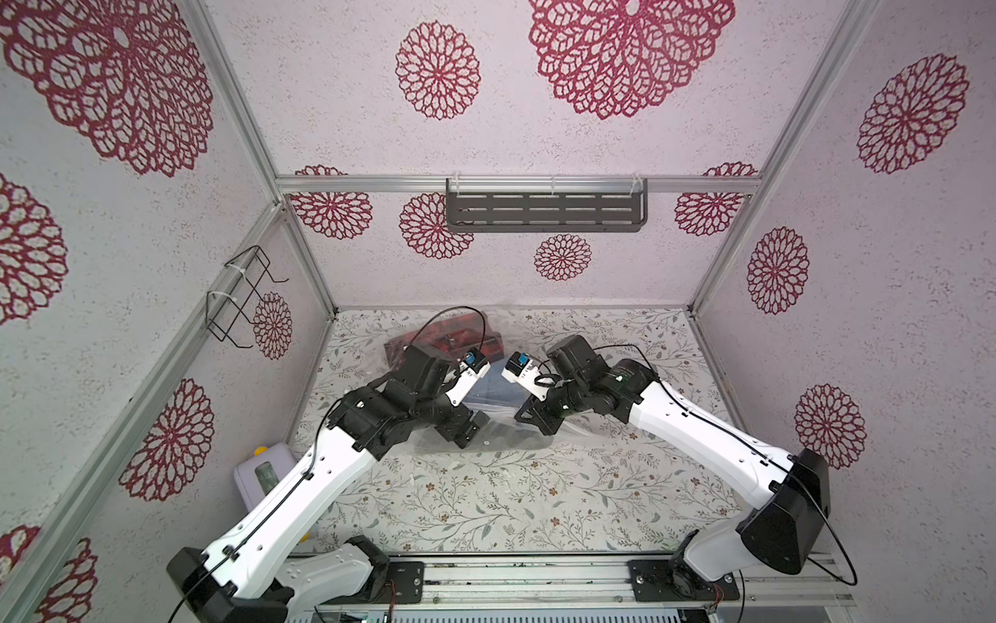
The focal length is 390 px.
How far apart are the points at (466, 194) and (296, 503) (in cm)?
78.0
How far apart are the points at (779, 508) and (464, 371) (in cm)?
42.3
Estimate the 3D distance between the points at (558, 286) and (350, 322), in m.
0.664
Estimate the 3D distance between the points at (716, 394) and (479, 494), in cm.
68.6
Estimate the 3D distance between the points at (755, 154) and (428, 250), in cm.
85.0
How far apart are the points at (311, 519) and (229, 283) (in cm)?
56.1
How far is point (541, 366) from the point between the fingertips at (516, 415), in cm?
13.8
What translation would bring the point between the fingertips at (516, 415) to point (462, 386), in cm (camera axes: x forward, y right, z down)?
-14.1, -9.4, -7.2
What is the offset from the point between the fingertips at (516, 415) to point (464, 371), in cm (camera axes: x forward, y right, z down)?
-15.1, -9.0, -9.6
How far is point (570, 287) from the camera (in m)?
1.238
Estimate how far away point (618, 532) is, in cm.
82.0
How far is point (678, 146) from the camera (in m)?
0.896
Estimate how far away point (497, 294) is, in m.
1.247
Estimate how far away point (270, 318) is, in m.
0.965
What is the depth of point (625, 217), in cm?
95.0
